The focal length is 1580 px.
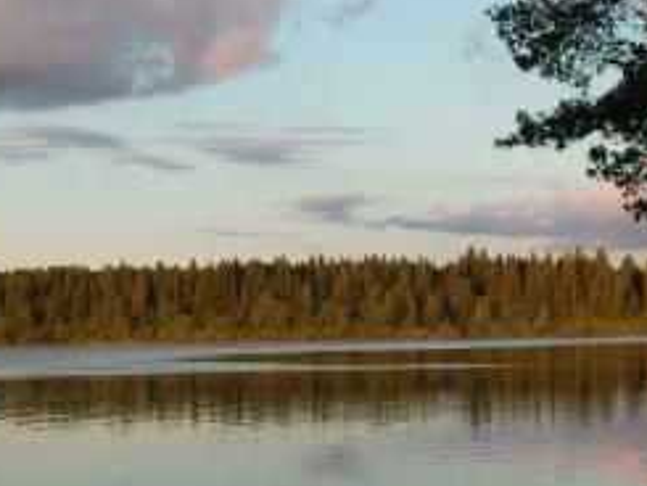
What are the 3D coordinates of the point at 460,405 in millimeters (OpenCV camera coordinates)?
(4484, 5294, 51701)

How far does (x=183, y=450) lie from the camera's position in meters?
37.4

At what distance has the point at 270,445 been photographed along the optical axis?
38.7 meters

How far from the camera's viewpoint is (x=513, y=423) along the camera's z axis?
1698 inches

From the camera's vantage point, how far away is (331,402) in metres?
55.2

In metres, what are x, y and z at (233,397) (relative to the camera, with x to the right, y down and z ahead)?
(-3.43, 5.90, 60.61)

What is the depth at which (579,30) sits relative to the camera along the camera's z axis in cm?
1732

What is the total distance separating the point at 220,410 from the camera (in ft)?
172

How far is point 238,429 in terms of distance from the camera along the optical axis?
144 ft

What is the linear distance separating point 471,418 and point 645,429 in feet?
19.8

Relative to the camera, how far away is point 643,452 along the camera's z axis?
34310 mm

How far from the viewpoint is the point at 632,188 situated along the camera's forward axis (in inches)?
698

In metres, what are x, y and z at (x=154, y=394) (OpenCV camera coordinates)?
(-6.71, 6.02, 62.92)
